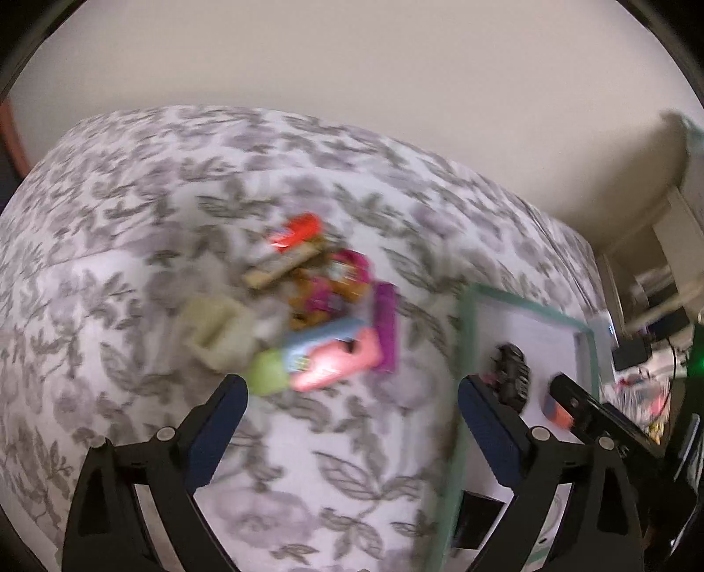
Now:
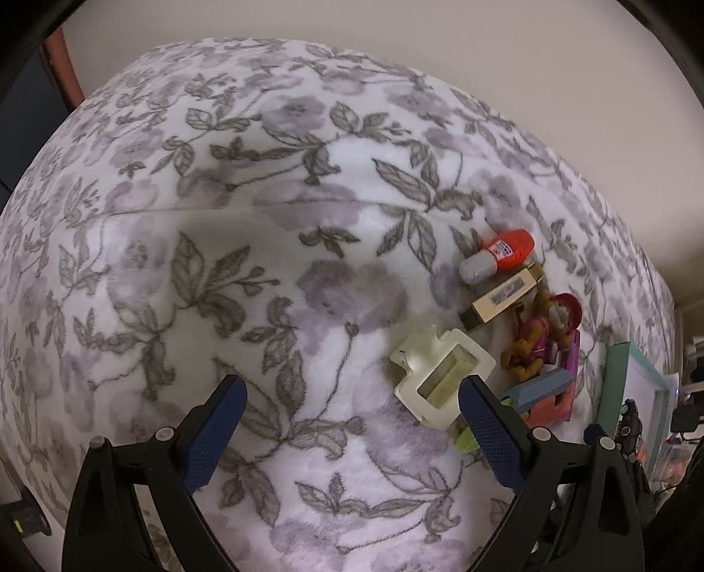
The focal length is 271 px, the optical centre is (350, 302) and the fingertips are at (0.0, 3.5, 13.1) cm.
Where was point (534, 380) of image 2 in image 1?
[309, 329]
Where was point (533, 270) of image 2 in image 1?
[315, 243]
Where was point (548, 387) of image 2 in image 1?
[329, 335]
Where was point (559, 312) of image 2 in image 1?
[333, 267]
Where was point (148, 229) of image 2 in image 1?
[70, 271]
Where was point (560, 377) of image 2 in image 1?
[344, 324]
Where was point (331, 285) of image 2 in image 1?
[162, 286]
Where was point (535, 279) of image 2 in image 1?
[318, 248]
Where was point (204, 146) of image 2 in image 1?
[102, 211]
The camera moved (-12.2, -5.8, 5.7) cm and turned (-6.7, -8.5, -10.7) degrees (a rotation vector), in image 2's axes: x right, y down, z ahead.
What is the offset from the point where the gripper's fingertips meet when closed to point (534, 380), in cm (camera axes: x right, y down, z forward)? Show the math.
In image 1: (309, 329)
Lens distortion: too large to triangulate
Estimated depth ~ 14.0 cm
Right of the camera ~ 11.8 cm
Down from the camera ~ 5.0 cm
Offset = (right, down, depth) - fingertips = (11.8, 5.0, 14.0) - (0.0, 3.5, 13.1) = (11.8, 1.5, 0.9) cm
Between the fingers? no
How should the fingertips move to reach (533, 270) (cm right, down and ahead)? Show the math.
In image 1: (315, 243)
Lens distortion: too large to triangulate
Estimated depth ~ 16.8 cm
Right of the camera ~ 13.6 cm
Down from the camera ~ -2.4 cm
Offset = (right, down, depth) - fingertips = (13.6, -2.4, 16.8) - (0.0, 3.5, 13.1) = (13.6, -5.9, 3.7) cm
Between the fingers? no
